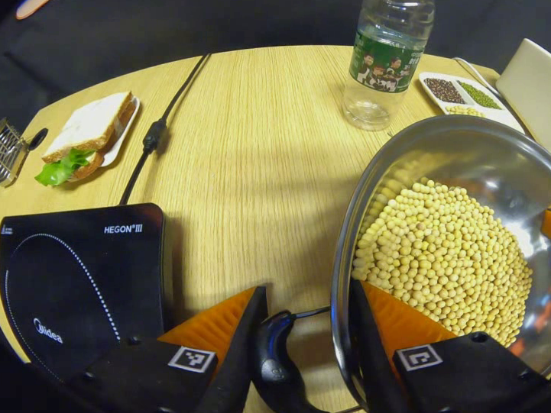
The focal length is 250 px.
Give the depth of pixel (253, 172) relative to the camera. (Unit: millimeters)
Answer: 215 millimeters
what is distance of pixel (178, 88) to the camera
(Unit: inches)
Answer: 11.6 inches
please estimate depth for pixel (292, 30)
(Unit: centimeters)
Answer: 34.7 centimeters
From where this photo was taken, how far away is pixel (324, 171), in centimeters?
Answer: 21.1 centimeters
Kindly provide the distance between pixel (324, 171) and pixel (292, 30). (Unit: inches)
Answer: 14.4 inches
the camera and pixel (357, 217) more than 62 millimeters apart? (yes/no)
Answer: yes
